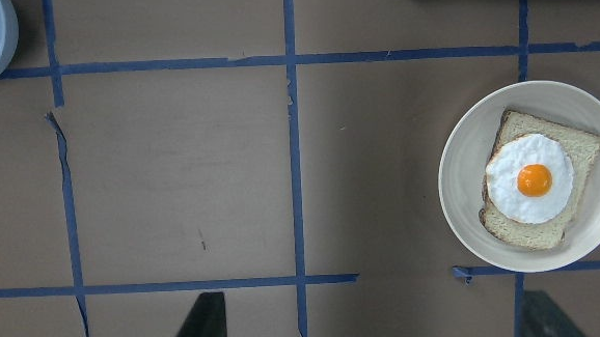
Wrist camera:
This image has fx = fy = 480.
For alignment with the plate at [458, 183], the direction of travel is right.
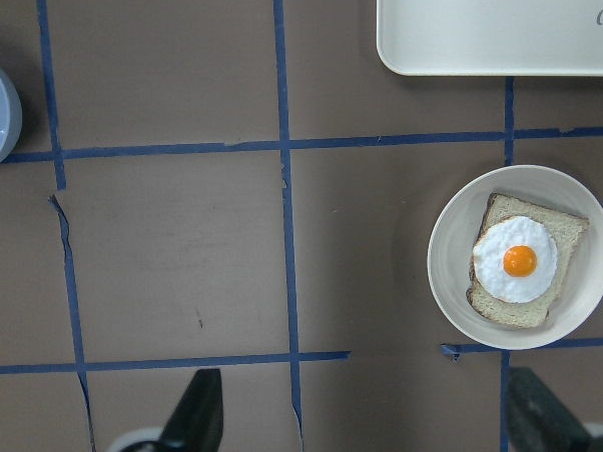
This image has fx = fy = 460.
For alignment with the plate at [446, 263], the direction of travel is right.
